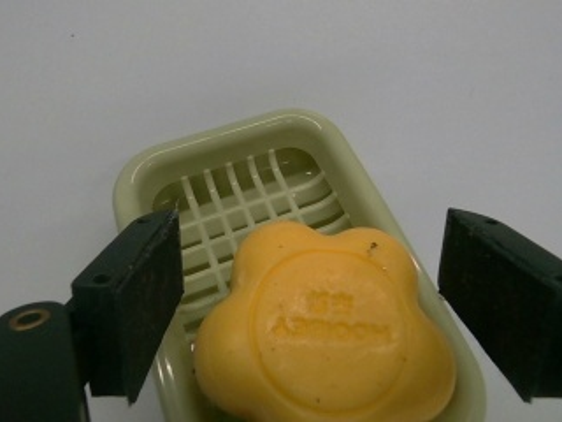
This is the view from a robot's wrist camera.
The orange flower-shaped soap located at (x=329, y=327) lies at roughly 89 mm from the camera.
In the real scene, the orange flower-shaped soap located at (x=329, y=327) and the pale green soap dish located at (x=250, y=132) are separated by 79 mm, point to point.
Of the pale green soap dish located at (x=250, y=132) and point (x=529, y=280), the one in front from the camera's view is point (x=529, y=280).
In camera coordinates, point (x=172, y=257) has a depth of 88 mm.
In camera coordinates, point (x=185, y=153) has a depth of 135 mm.
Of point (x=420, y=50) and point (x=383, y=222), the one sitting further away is point (x=420, y=50).
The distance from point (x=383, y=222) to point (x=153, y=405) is 94 mm.
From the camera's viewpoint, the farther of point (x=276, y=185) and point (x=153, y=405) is point (x=276, y=185).
